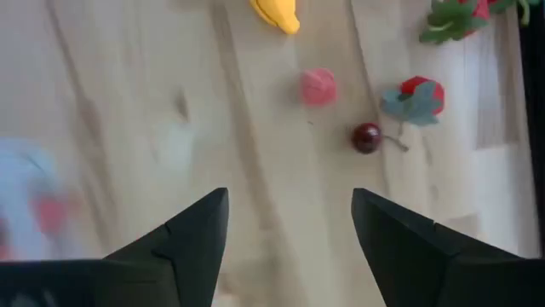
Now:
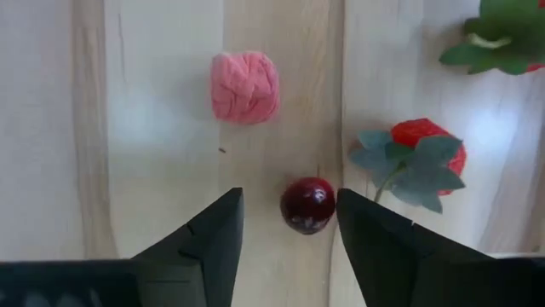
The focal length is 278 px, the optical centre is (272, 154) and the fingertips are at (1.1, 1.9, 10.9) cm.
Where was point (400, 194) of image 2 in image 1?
[413, 121]
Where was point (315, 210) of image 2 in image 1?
[372, 137]
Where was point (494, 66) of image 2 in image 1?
[449, 37]
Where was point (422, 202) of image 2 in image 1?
[426, 121]
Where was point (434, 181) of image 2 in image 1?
[429, 107]
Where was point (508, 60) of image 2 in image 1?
[455, 33]
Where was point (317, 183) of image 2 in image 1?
[369, 125]
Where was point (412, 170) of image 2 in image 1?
[415, 106]
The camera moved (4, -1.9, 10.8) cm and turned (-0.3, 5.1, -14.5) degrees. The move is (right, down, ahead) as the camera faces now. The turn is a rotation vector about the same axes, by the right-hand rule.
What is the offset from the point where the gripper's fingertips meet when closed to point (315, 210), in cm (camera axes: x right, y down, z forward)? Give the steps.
Match in image 1: (372, 137)
Lens distortion: small
Without the rotation = (372, 137) rotated by (0.3, -5.1, 14.5) degrees = (346, 158)
Parallax in y = 158 − 210 = -52 px
Pixels from centre = 158 − 154 = 4 px
Depth = (focal length × move down − pixels from centre × move ahead) / parallax = (278 × (-1.9) − 4 × 10.8) / (-52) = (-528.2 − 43.2) / (-52) = -571.4 / (-52) = 11.0 cm
Right of the camera = (x − centre x) × depth / focal length = (315 − 272) × 11.0 / 278 = 1.7 cm
Down from the camera = (y − centre y) × depth / focal length = (210 − 154) × 11.0 / 278 = 2.2 cm
Offset = (right, down, depth) − fingertips = (1.7, 2.2, 11.0) − (1.1, 1.9, 10.9) = (0.6, 0.3, 0.1) cm
Between the fingers? yes
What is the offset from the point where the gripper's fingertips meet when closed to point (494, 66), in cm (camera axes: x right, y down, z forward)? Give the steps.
Match in image 1: (449, 37)
Lens distortion: small
Without the rotation = (449, 37) rotated by (0.3, -5.1, 14.5) degrees = (439, 84)
Parallax in x = 439 − 494 = -55 px
Pixels from centre = 439 − 272 = 167 px
Depth = (focal length × move right − pixels from centre × move ahead) / parallax = (278 × 4 − 167 × 10.8) / (-55) = (1112 − 1803.6) / (-55) = -691.6 / (-55) = 12.6 cm
Right of the camera ≈ 10.3 cm
Down from the camera ≈ -4.0 cm
Offset = (right, down, depth) − fingertips = (10.3, -4.0, 12.6) − (1.1, 1.9, 10.9) = (9.2, -5.9, 1.7) cm
Between the fingers? no
